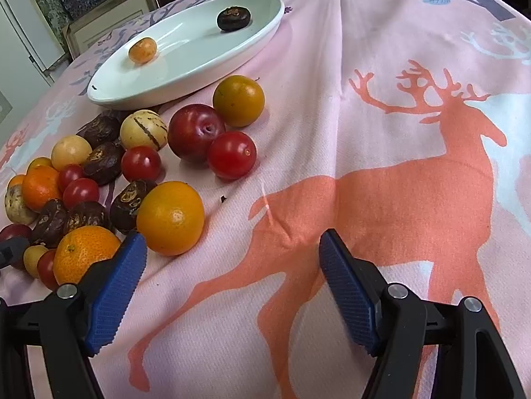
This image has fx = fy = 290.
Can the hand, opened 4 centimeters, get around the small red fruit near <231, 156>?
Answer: Yes.
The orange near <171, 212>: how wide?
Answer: 3.6 centimeters.
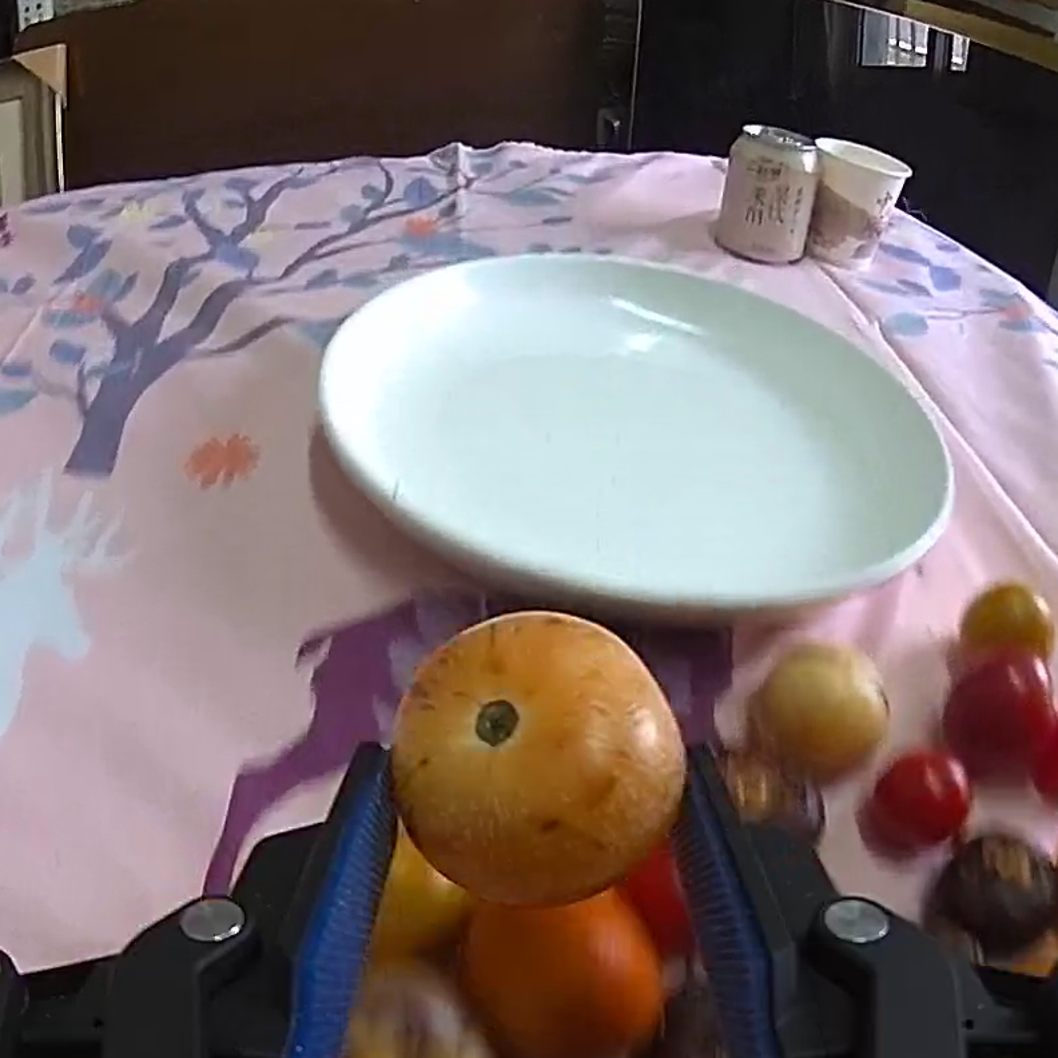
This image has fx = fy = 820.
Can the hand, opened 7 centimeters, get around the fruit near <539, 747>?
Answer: Yes.
